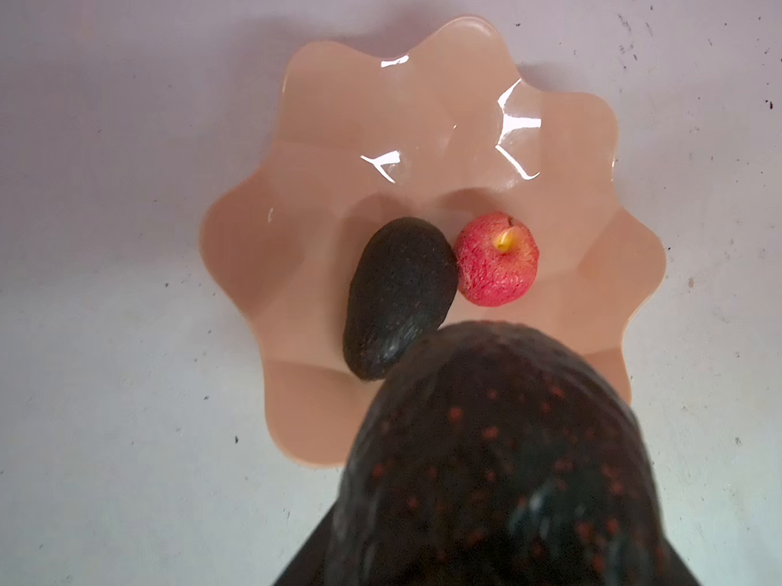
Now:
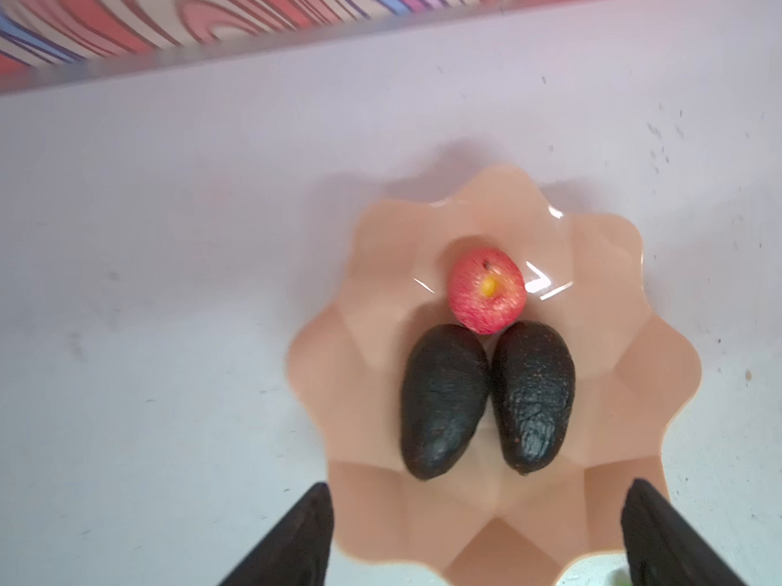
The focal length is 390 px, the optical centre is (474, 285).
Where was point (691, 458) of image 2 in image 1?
[637, 358]
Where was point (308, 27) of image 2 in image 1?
out of view
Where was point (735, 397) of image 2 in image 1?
[679, 303]
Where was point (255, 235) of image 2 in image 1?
[140, 83]
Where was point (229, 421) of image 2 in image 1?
[122, 319]
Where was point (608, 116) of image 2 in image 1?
out of view
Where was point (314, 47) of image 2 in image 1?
out of view
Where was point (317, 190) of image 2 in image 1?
[228, 34]
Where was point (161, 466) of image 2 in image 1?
[24, 374]
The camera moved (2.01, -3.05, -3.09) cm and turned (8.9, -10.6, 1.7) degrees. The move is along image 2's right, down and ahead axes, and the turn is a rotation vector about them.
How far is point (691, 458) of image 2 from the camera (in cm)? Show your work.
Match in image 1: (637, 358)
Lens distortion: small, but non-square pixels can throw off triangulation
Depth by eye ≈ 31.0 cm
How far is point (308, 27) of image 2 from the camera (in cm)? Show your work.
Match in image 1: out of view, so can't triangulate
Depth by eye ≈ 38.3 cm
